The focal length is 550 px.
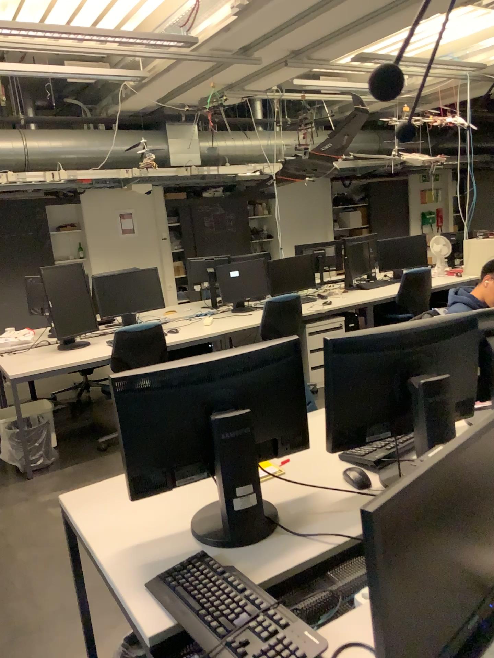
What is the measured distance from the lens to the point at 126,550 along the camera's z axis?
56.6 inches

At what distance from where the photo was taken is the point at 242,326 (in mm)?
4645

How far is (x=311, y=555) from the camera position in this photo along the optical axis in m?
1.36

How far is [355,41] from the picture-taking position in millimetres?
4133

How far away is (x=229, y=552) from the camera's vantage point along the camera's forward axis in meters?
1.39

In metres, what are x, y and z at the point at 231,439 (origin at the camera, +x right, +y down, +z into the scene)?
(-0.04, 0.30, 1.40)

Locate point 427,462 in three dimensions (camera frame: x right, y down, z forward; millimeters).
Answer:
(304, 237, 918)

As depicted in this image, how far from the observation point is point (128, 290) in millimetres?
4547

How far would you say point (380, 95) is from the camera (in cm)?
80

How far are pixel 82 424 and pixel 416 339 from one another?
10.7 feet

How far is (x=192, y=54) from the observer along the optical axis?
422 cm

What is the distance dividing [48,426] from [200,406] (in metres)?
2.72

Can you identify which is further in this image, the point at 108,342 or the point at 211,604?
the point at 108,342

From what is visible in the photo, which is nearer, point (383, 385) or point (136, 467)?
point (136, 467)

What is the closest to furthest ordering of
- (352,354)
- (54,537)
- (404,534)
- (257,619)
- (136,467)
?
(404,534) → (257,619) → (136,467) → (352,354) → (54,537)

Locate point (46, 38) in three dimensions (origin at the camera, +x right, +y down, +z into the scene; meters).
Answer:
(-1.22, -1.74, 3.36)

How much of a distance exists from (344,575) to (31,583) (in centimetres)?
178

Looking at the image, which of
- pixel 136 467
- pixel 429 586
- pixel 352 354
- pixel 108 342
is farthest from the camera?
pixel 108 342

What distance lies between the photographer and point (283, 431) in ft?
5.27

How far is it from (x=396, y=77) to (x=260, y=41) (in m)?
3.56

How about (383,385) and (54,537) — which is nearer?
(383,385)

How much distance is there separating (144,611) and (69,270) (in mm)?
3339

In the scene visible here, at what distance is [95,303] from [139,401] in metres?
3.20
